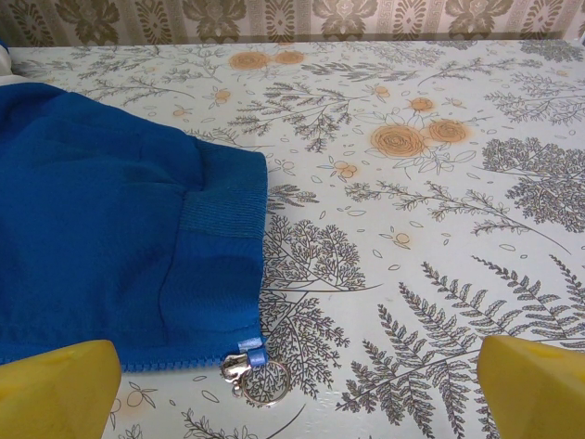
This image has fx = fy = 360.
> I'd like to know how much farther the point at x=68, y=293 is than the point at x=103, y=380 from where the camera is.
7.4 centimeters
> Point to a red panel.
not in the image
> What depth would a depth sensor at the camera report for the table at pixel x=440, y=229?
21.3 centimeters
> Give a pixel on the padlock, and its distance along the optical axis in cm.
no padlock visible
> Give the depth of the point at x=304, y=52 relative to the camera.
36.8 centimeters
